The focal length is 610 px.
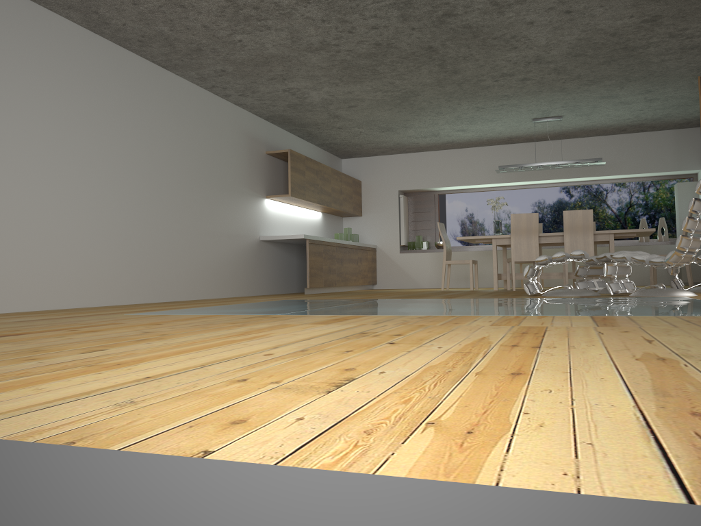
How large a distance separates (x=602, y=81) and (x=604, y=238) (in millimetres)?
2004

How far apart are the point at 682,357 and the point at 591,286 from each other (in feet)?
17.9

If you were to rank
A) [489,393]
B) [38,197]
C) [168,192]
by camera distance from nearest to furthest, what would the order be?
[489,393] < [38,197] < [168,192]

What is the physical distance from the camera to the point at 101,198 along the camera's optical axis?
546 centimetres

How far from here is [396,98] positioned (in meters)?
7.61

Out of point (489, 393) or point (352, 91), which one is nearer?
point (489, 393)

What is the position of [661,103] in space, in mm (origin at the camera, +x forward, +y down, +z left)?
(8081, -1877, -4143)

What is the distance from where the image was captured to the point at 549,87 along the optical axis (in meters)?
7.28

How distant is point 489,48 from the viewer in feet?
19.7

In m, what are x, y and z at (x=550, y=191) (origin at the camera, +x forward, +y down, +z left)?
(10.55, -0.93, -3.48)

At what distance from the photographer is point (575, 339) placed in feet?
6.36

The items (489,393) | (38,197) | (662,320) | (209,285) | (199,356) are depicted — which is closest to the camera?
(489,393)

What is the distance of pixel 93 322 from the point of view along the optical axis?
128 inches

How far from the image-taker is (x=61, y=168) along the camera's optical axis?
16.5 ft

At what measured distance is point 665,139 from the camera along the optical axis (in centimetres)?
959

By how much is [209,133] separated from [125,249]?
2.04 m

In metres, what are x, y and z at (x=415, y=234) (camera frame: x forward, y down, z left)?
(11.26, -0.19, -1.20)

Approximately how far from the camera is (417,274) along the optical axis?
10.8 metres

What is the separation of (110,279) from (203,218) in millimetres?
1660

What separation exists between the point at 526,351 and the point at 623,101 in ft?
24.1

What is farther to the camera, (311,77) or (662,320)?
(311,77)

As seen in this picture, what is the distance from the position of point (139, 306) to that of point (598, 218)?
7913 millimetres

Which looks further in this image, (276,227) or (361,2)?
(276,227)
